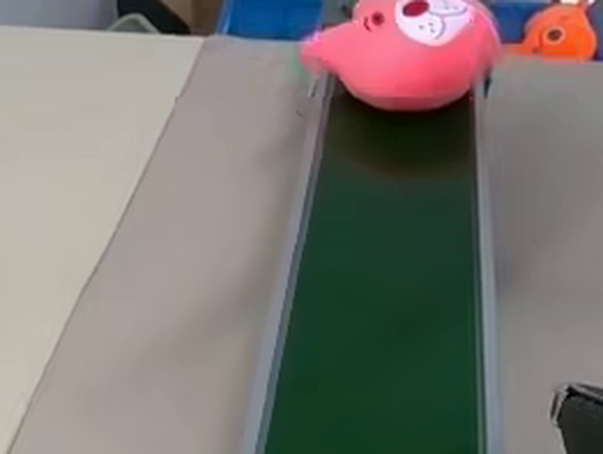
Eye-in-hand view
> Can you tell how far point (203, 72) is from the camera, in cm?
Estimated at 63.2 centimetres.
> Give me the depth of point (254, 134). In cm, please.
Around 57.2 centimetres.
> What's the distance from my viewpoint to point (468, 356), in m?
It's 0.344 metres away.
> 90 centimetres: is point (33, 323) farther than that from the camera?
no
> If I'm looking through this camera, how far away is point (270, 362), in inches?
Maybe 13.4 inches.
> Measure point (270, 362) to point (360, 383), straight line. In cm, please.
It's about 3.5 centimetres.
